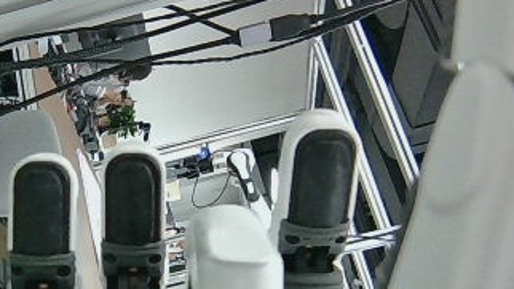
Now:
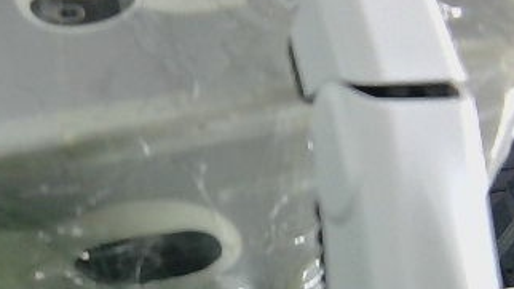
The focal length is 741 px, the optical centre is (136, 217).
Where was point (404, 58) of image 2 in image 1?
moved
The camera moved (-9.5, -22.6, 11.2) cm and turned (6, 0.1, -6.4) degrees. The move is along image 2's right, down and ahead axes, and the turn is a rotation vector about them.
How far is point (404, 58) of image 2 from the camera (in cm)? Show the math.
Match in image 1: it moved, so can't triangulate
Depth by eye: about 10.2 cm
